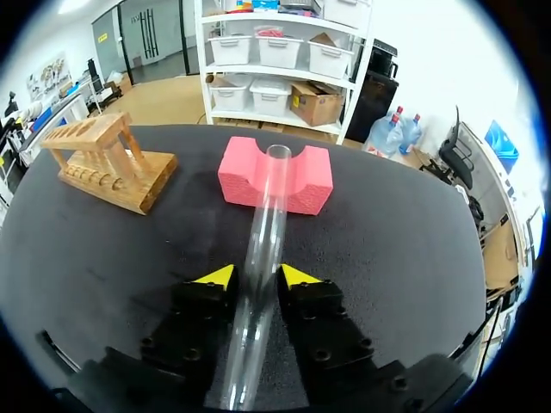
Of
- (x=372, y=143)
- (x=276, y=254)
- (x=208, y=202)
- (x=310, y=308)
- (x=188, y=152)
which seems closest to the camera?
(x=310, y=308)

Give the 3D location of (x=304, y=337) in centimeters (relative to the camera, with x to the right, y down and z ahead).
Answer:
(1.5, 5.1, 5.2)

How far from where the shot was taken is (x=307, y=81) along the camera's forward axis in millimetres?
1236

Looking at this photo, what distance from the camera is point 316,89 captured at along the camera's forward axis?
1.147 metres

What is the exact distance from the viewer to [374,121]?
126.5 centimetres

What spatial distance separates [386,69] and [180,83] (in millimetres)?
2839

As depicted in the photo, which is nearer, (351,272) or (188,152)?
(351,272)

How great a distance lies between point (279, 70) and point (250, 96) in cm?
40.6

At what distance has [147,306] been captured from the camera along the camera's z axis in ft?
0.316

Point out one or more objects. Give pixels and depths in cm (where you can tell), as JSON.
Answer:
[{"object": "pink foam block", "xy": [312, 180], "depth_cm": 12.3}, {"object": "clear glass test tube", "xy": [258, 275]}]

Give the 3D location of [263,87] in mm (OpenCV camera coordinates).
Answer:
(-6, -848, 1176)

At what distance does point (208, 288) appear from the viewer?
0.235ft

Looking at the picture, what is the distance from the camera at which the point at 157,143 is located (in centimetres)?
19.9

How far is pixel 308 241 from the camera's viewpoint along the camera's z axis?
0.136m

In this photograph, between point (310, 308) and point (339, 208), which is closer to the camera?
point (310, 308)

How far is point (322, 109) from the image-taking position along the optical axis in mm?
1184

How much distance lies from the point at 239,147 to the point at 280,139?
87 millimetres

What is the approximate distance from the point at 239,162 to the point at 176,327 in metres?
0.112
